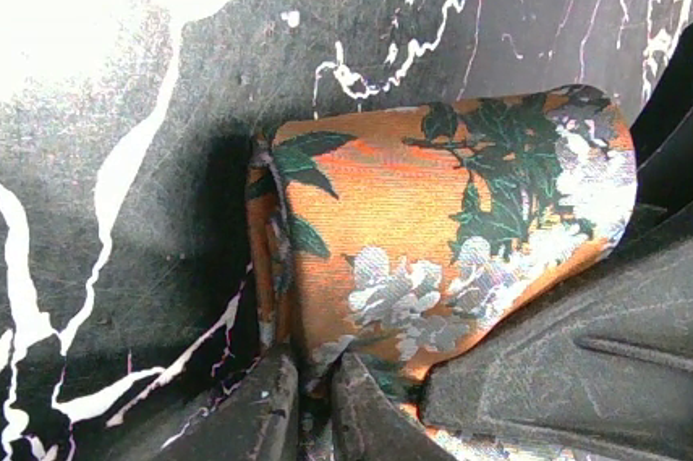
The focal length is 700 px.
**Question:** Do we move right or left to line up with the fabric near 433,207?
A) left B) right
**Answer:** B

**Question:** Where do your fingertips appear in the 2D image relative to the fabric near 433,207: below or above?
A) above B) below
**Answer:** B

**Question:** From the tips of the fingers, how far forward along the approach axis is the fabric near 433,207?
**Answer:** 8 millimetres

